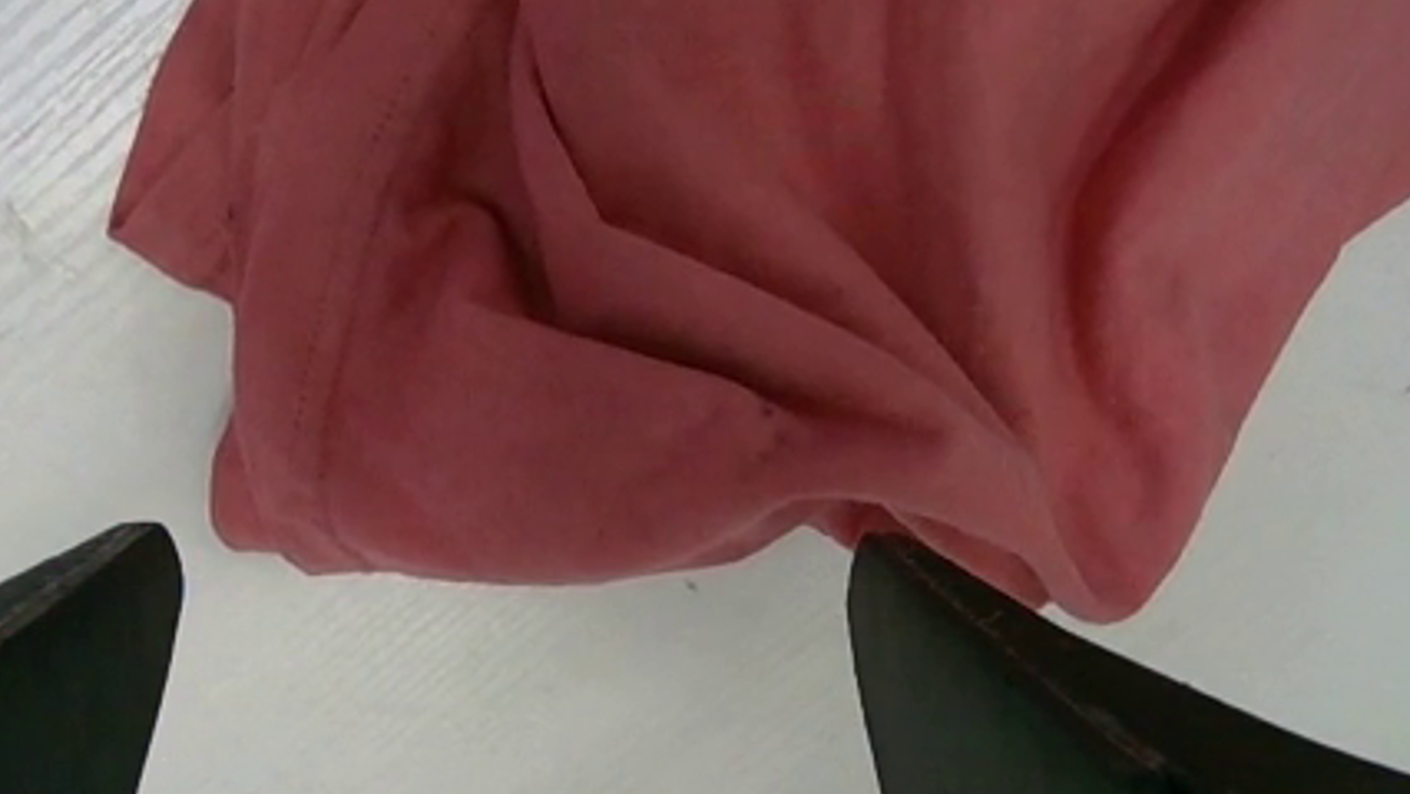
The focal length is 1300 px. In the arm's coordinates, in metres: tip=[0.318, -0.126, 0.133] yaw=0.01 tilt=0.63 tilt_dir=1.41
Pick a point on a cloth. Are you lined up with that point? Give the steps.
Cloth: pixel (789, 61)
Where the gripper would land if lowered straight down: (479, 411)
Offset right in the picture ≈ 0.053 m
Offset up in the picture ≈ 0.055 m
Picture right, in the arm's axes = (cos(yaw), sin(yaw)) = (cos(0.01), sin(0.01)) = (1.000, 0.010)
Picture up, in the arm's axes = (-sin(yaw), cos(yaw)) = (-0.010, 1.000)
Move = offset right · picture right + offset up · picture up = 0.053 · (1.000, 0.010) + 0.055 · (-0.010, 1.000) = (0.052, 0.056) m
Target = tip + move = (0.318, -0.126) + (0.052, 0.056) = (0.370, -0.070) m
Distance to move = √(0.052² + 0.056²) = 0.076 m
Lined up (within 0.02 m)? 0.076 ≥ 0.02, so no
